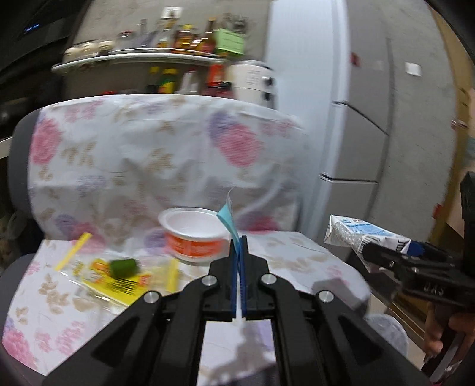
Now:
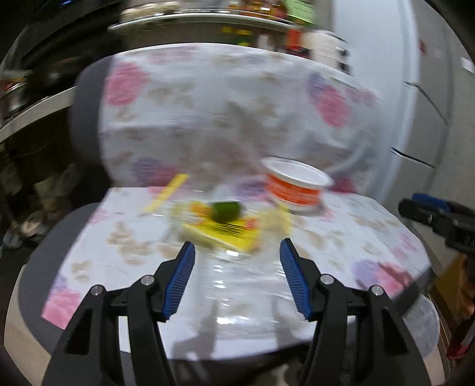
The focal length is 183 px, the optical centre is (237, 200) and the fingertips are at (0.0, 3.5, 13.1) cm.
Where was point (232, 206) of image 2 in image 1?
[127, 263]
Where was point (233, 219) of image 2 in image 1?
[130, 275]
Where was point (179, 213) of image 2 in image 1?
[82, 272]
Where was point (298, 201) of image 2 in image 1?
[192, 254]
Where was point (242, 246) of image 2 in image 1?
[130, 302]
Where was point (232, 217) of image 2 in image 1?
[128, 273]
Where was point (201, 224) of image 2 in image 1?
[99, 281]
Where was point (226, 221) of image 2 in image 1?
[124, 277]
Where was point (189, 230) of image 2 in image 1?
[88, 287]
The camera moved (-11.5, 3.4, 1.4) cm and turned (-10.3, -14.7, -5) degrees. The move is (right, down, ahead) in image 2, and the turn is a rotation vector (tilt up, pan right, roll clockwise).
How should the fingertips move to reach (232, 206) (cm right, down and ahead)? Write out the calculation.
Same point in image 1: (127, 263)
Lens distortion: too large to triangulate
Estimated depth ~ 29.8 cm
Right of the camera = (x - centre x) * depth / focal length = (232 - 237) * 29.8 / 183 = -0.8 cm
Down from the camera = (y - centre y) * depth / focal length = (206 - 200) * 29.8 / 183 = 1.0 cm
From the fingertips = (right, down, depth) - fingertips = (-0.8, 1.0, 29.8) - (0.0, 3.5, 13.1) = (-0.8, -2.5, 16.7) cm
If I closed now, would that point be between the fingertips? no
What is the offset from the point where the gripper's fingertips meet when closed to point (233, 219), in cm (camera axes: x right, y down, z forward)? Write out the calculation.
Same point in image 1: (130, 275)
Lens distortion: too large to triangulate
Estimated depth ~ 30.3 cm
Right of the camera = (x - centre x) * depth / focal length = (233 - 237) * 30.3 / 183 = -0.7 cm
Down from the camera = (y - centre y) * depth / focal length = (219 - 200) * 30.3 / 183 = 3.1 cm
From the fingertips = (right, down, depth) - fingertips = (-0.7, 3.1, 30.3) - (0.0, 3.5, 13.1) = (-0.7, -0.4, 17.2) cm
If I closed now, would that point be between the fingertips? no
